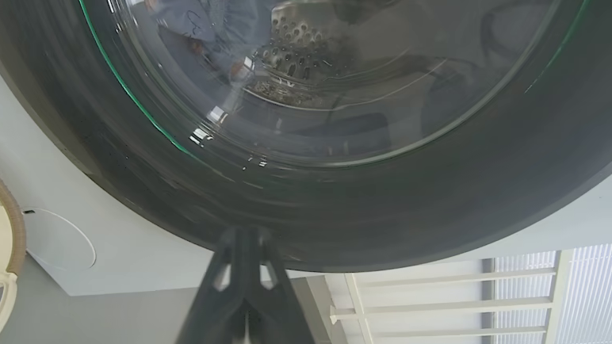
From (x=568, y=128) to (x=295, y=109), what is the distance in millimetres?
194

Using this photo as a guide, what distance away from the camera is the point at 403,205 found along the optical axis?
0.315 metres

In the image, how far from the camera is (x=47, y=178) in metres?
0.349

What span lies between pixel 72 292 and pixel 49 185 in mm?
186

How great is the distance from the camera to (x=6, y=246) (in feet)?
1.016

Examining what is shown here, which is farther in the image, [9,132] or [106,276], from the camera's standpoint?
[106,276]

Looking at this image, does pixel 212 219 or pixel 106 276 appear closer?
pixel 212 219

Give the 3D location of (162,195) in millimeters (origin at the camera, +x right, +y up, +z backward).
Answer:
(-115, -19, -306)

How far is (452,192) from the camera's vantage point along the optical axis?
1.002 feet

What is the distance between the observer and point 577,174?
0.915 feet

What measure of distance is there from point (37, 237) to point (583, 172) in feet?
1.655

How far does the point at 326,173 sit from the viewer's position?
12.59 inches

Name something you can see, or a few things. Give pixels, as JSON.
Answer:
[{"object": "steel drum", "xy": [296, 41]}]

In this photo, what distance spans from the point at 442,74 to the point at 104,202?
32.4cm

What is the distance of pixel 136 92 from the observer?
0.280m

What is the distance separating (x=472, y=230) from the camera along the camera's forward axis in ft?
1.022

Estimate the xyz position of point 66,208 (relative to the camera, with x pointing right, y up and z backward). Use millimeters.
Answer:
(-244, -39, -373)
